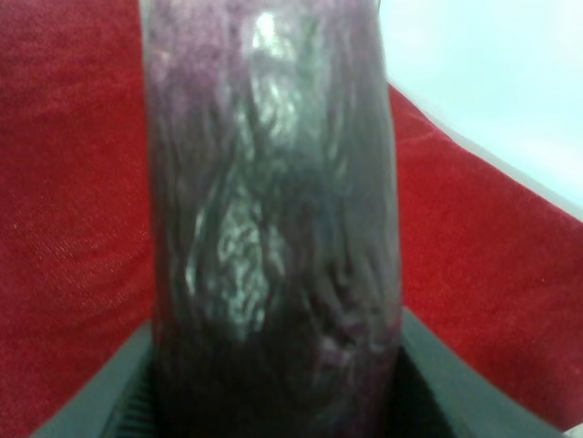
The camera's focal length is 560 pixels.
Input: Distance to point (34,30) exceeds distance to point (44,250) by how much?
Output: ~145 millimetres
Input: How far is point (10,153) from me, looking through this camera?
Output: ~447 millimetres
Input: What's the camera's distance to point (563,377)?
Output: ~353 millimetres
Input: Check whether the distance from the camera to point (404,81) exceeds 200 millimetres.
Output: yes
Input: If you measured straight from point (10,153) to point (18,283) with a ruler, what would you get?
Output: ~124 millimetres
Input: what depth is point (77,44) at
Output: ~529 millimetres
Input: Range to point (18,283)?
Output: ~379 millimetres
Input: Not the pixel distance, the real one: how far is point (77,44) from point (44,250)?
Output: ~233 millimetres
